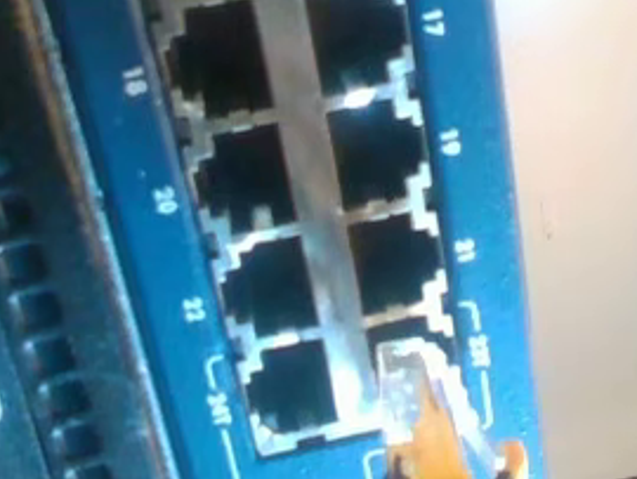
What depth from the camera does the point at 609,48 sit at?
3074mm

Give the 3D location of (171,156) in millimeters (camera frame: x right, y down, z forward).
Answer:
(-15, -9, 151)

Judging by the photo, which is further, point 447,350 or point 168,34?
point 447,350

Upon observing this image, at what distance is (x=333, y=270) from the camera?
16.0 centimetres

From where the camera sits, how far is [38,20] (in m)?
0.137

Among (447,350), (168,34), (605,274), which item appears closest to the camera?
(168,34)

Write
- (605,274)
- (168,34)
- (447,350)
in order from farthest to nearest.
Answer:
1. (605,274)
2. (447,350)
3. (168,34)

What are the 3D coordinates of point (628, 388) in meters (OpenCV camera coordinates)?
(0.815, 0.393, 3.738)

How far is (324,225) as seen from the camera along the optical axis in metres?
0.157

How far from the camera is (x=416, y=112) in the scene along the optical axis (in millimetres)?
152

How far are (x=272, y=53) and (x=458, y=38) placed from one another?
0.063 ft

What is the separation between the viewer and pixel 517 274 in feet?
0.535

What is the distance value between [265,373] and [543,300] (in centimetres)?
337.2

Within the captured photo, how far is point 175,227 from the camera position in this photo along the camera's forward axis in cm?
15.5

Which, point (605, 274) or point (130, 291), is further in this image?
point (605, 274)

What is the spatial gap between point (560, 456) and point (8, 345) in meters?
3.802

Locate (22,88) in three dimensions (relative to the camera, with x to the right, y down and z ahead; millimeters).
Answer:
(-27, -14, 136)

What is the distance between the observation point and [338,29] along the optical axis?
147 millimetres

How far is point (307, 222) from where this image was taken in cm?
15.7

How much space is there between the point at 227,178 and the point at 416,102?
0.022 metres

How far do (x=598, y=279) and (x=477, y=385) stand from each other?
3.381m
